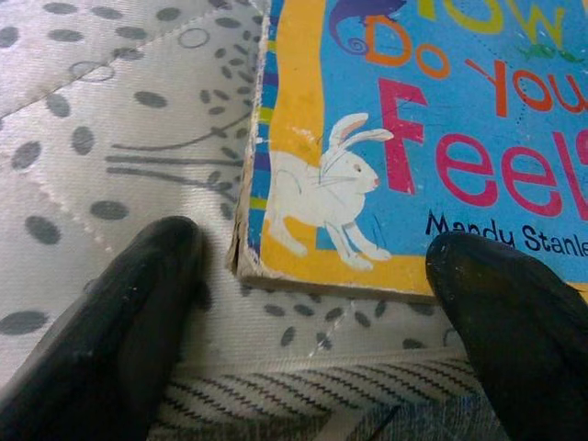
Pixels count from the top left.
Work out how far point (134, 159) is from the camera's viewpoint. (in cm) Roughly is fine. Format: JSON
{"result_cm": 10}
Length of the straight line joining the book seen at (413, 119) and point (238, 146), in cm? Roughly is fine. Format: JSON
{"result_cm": 6}
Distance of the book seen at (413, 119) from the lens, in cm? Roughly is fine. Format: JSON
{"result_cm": 12}
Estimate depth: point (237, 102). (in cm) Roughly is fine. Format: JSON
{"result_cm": 12}
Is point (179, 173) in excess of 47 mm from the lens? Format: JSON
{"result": true}
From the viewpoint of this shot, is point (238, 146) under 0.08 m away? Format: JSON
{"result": false}
